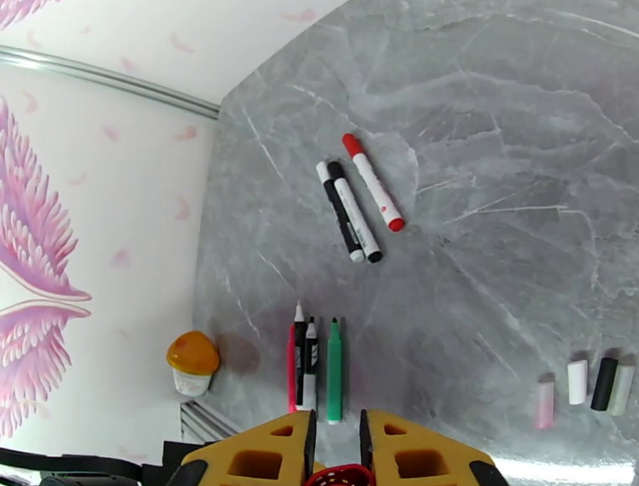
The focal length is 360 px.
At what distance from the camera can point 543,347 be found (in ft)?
0.748

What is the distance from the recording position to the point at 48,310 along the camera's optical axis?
58.7 cm

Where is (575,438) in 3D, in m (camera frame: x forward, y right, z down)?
(0.186, 0.192, 0.149)

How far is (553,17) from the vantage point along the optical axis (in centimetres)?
23.8

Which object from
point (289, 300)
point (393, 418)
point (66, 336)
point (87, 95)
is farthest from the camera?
point (87, 95)

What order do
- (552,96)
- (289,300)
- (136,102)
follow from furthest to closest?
(136,102) > (289,300) > (552,96)

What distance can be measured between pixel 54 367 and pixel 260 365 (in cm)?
50.3

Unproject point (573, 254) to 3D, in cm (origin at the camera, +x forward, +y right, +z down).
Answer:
(22.2, 19.1, 0.9)

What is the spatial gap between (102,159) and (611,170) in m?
0.875

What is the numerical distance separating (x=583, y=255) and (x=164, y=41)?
0.769m

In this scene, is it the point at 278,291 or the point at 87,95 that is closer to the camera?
the point at 278,291

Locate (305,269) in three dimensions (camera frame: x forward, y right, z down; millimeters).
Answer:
(466, -18, 34)

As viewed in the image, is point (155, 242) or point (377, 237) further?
point (155, 242)

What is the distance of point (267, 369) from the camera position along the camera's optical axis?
49.6 cm

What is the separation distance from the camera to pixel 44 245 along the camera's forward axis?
23.42 inches

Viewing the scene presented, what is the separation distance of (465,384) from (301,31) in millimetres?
628

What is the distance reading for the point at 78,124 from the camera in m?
0.645

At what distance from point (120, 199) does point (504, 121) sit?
0.752m

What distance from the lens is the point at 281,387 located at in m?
0.465

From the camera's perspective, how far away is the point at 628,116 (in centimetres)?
18.7

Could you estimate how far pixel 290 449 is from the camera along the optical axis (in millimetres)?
68

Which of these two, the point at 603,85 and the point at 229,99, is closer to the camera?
the point at 603,85

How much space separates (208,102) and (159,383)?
693 millimetres
